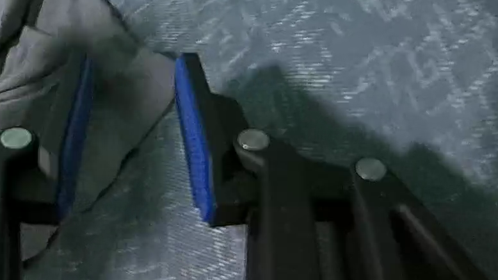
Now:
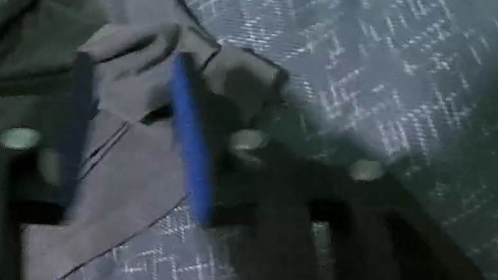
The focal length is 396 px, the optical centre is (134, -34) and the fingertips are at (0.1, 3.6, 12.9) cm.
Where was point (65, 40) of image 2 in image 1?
[42, 56]
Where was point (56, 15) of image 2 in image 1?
[34, 38]
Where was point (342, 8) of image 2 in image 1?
[230, 3]
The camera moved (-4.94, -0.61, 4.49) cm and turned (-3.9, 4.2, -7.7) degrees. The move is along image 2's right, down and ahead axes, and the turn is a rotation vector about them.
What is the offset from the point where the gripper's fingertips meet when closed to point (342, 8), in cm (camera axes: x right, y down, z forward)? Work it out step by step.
In image 1: (230, 3)
Lens distortion: too large to triangulate
Depth by eye ≈ 13.2 cm
Right of the camera ≈ 7.7 cm
Down from the camera ≈ 1.5 cm
From the fingertips = (right, down, depth) − fingertips = (7.7, 1.5, 13.2) − (0.1, 3.6, 12.9) = (7.6, -2.1, 0.3) cm
Would the fingertips close on that exact spot? no
